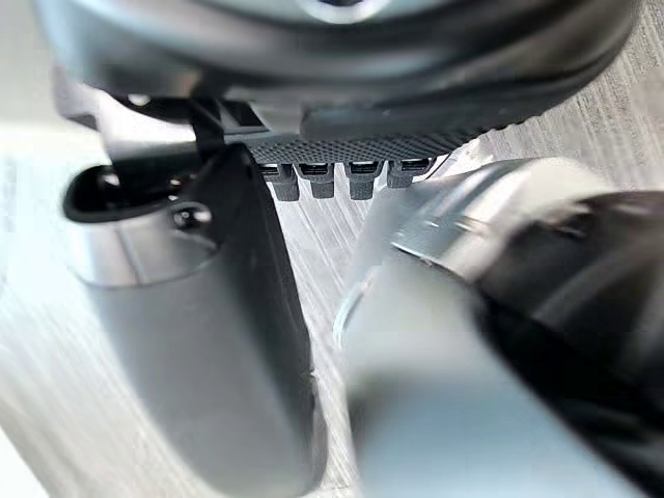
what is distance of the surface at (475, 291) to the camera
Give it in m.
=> I'd say 0.116m.
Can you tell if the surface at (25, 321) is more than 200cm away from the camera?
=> no
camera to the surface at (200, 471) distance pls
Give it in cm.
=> It's roughly 6.6cm from the lens.
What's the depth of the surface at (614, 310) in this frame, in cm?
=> It's about 9.3cm away.
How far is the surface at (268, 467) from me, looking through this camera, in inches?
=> It's 2.7in away.
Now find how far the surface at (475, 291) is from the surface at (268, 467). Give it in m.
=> approx 0.088m
